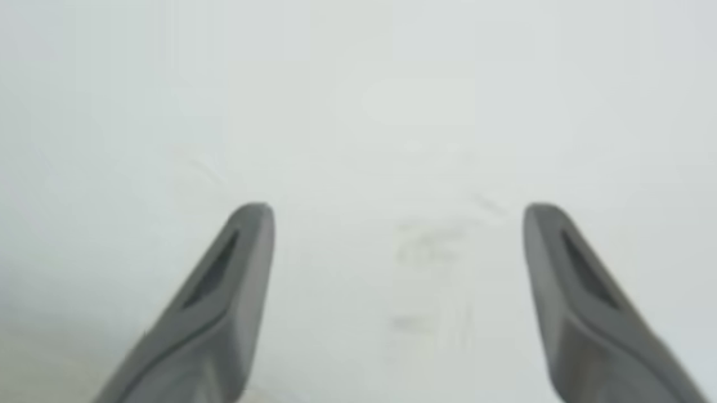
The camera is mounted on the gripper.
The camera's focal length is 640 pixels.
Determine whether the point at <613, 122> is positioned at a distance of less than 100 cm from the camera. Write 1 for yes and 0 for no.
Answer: 1
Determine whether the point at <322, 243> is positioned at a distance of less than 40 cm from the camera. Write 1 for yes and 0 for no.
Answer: 0
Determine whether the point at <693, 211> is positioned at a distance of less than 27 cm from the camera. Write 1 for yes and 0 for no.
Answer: 0
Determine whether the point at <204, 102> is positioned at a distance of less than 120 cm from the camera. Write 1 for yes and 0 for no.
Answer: 1
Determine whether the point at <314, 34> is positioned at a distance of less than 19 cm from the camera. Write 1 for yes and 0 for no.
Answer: 0
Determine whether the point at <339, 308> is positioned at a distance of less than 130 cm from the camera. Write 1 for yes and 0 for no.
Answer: 1
